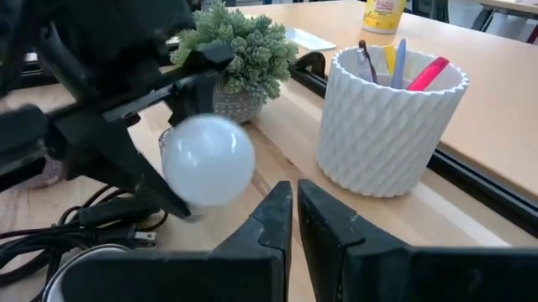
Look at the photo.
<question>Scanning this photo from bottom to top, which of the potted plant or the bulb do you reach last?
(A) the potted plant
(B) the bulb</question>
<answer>(A)</answer>
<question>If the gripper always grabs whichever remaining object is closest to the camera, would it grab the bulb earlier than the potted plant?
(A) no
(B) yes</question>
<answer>(B)</answer>
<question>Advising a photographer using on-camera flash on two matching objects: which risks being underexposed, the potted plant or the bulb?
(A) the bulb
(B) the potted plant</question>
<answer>(B)</answer>
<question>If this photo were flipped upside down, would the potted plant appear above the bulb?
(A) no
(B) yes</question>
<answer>(A)</answer>
